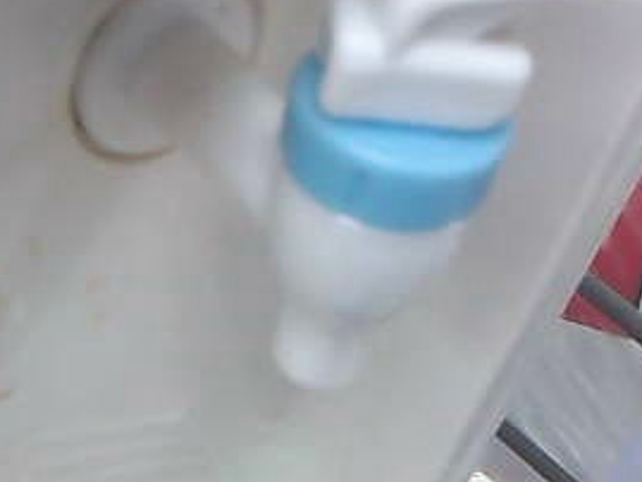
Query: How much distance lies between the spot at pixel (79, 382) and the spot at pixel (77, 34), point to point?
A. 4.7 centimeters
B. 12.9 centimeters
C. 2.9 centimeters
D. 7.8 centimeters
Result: D
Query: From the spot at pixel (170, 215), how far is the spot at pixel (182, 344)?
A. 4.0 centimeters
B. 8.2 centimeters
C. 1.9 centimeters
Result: A
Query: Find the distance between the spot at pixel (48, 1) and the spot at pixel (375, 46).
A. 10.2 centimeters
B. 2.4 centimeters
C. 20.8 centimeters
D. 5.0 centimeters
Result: D
